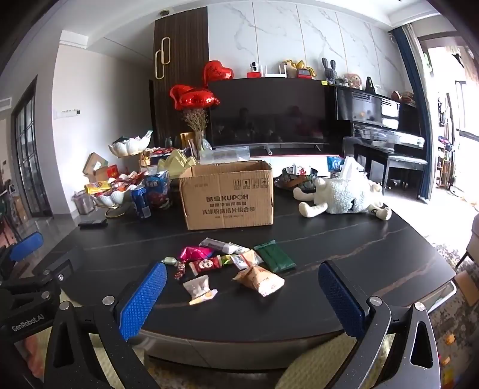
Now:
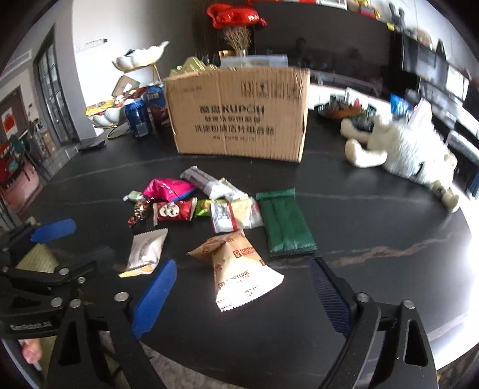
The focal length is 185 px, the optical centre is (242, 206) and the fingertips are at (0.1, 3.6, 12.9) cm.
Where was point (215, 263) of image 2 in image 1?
[251, 277]
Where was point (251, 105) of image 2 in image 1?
[240, 194]
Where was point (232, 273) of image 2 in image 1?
[261, 278]
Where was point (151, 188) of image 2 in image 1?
[185, 253]
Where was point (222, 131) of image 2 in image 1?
[221, 213]
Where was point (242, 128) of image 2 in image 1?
[234, 209]
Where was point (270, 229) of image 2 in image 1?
[268, 262]
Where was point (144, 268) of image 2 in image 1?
[207, 294]
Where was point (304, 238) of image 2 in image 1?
[288, 262]
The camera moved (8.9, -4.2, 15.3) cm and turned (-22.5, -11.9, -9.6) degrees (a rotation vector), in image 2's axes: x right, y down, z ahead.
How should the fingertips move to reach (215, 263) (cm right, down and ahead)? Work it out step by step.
Same point in image 1: (251, 277)
Lens distortion: small
With the camera's turn undone = (251, 277) rotated by (22.5, 11.9, 9.6) degrees = (283, 206)
Parallax in x = 283 − 215 = 68 px
Pixels from centre = 283 − 242 = 41 px
Depth = (focal length × move right − pixels from centre × move ahead) ÷ parallax = (185 × 8.9 − 41 × 15.3) ÷ 68 = (1646.5 − 627.3) ÷ 68 = 1019.2 ÷ 68 = 15.0 cm
Right of the camera ≈ -2.3 cm
Down from the camera ≈ 4.9 cm
From the fingertips = (right, down, depth) − fingertips = (-2.3, 4.9, 15.0) − (0.1, 3.6, 12.9) = (-2.4, 1.3, 2.1) cm
Between the fingers? no
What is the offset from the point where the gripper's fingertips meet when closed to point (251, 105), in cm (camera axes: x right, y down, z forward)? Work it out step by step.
Same point in image 1: (240, 194)
Lens distortion: large, but it has little effect on this depth
With the camera's turn undone = (240, 194) rotated by (22.5, 11.9, 9.6) degrees = (290, 117)
Parallax in x = 290 − 251 = 39 px
Pixels from centre = 290 − 242 = 48 px
Depth = (focal length × move right − pixels from centre × move ahead) ÷ parallax = (185 × 8.9 − 48 × 15.3) ÷ 39 = (1646.5 − 734.4) ÷ 39 = 912.1 ÷ 39 = 23.4 cm
Right of the camera ≈ 1.3 cm
Down from the camera ≈ -14.2 cm
From the fingertips = (right, down, depth) − fingertips = (1.3, -14.2, 23.4) − (0.1, 3.6, 12.9) = (1.2, -17.8, 10.5) cm
Between the fingers? no
